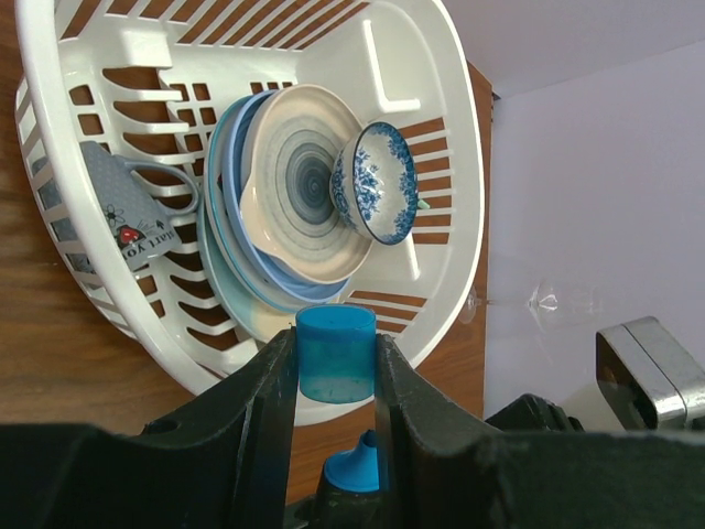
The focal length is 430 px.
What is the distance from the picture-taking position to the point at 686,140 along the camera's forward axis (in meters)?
0.722

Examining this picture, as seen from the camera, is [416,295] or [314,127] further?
[416,295]

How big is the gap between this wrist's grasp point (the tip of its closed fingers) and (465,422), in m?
0.080

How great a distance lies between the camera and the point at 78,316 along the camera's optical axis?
0.321 m

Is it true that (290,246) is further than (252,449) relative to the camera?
Yes

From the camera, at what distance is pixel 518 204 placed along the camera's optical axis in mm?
904

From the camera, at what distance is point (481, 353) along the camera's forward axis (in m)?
0.836

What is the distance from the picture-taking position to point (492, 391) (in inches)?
34.91

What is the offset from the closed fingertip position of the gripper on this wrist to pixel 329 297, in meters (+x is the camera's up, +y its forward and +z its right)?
(-0.003, 0.265, -0.020)

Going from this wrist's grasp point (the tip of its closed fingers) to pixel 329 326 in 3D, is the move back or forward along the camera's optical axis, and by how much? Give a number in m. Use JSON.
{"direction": "back", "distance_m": 0.019}

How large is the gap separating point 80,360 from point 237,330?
12.1 centimetres

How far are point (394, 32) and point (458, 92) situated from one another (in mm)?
91

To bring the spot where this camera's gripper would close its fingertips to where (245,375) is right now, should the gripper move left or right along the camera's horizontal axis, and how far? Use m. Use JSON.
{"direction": "left", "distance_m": 0.018}

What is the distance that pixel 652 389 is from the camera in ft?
0.487

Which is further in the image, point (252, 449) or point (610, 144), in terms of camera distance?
point (610, 144)

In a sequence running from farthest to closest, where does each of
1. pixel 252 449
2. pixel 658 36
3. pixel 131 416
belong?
pixel 658 36 > pixel 131 416 > pixel 252 449

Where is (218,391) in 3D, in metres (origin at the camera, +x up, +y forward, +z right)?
(-0.026, 0.089, -0.029)

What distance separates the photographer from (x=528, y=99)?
92.0 cm

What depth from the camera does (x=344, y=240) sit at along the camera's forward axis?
454 millimetres

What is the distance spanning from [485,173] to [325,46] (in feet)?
1.669

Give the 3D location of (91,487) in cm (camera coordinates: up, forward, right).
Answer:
(-1.8, 3.4, -2.1)

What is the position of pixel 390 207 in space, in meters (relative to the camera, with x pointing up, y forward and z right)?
(0.066, 0.469, 0.034)

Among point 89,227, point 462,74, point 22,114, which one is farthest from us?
point 462,74

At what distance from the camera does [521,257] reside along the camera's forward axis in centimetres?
88.4

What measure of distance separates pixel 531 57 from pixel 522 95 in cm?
13.3

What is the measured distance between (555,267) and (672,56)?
1.373ft

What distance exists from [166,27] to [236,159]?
0.351ft
